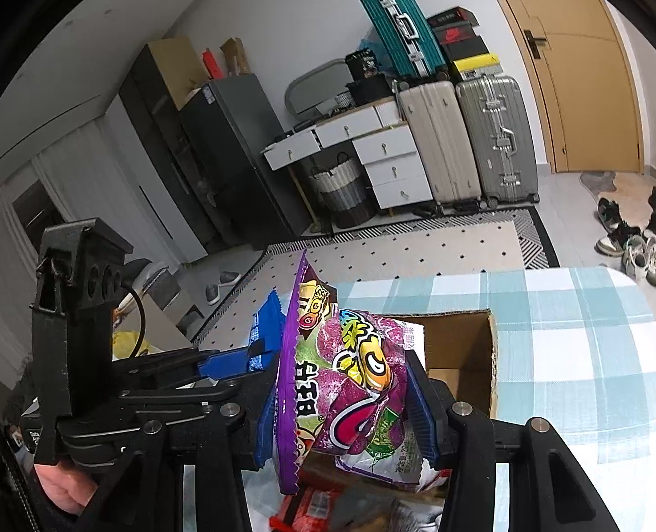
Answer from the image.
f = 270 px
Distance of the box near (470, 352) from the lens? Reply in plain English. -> 23.5 centimetres from the camera.
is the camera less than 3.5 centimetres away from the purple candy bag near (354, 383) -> nope
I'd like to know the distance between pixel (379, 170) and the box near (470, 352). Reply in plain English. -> Roughly 147.9 centimetres.
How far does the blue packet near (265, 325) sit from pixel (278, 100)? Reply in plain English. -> Just about 227.2 centimetres.
